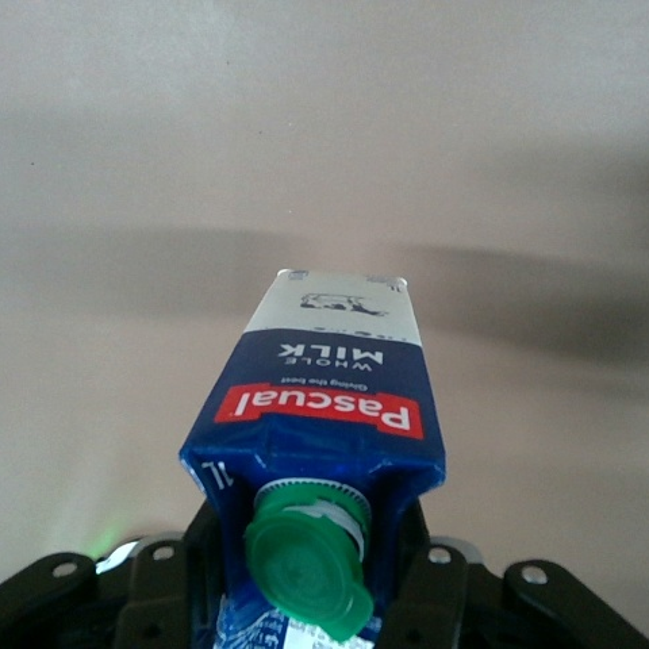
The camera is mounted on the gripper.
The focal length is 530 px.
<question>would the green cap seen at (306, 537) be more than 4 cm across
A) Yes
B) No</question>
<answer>B) No</answer>
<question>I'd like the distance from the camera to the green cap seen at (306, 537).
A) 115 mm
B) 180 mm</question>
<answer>A) 115 mm</answer>
